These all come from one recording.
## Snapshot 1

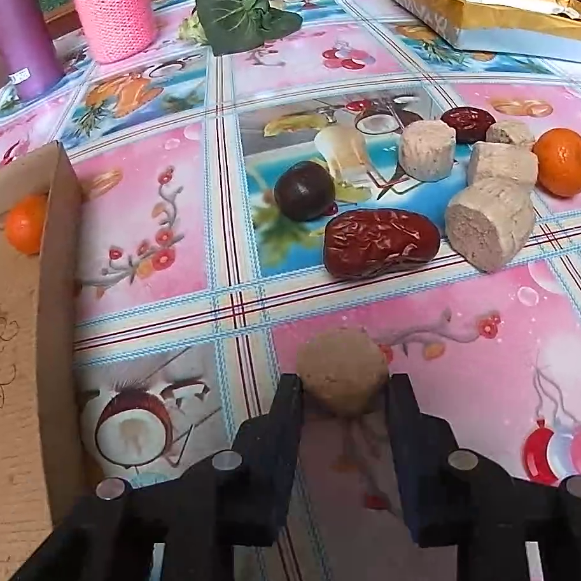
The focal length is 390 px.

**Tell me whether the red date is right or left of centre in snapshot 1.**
Right

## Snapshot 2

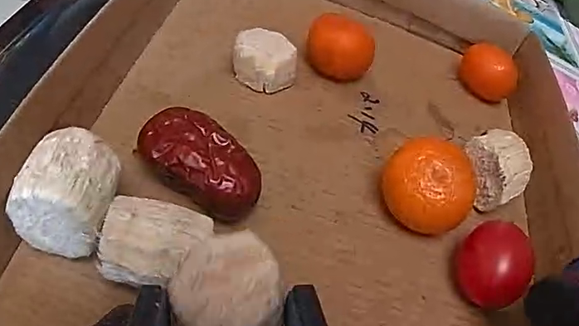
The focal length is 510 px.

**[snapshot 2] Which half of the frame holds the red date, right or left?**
Left

